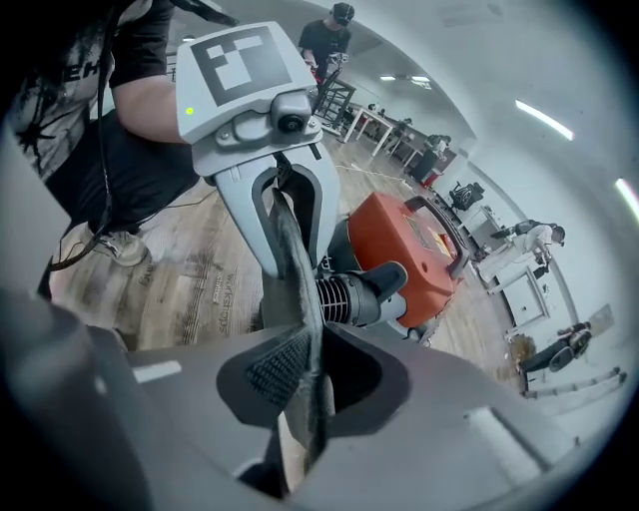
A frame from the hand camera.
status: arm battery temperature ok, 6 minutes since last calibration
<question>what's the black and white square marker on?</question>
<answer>it's on top of the pale grey gripper device near the top left.</answer>
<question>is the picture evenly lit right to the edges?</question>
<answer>no, the middle is bright but the corners go black around the round fisheye view.</answer>
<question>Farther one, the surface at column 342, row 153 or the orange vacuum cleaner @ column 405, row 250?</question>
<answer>The surface at column 342, row 153</answer>
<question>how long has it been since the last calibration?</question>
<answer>it's been 6 minutes since the last calibration.</answer>
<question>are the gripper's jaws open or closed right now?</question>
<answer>they look closed on a thin, dark greyish piece of material.</answer>
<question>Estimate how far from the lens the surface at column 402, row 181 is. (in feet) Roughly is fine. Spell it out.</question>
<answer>Eight feet</answer>
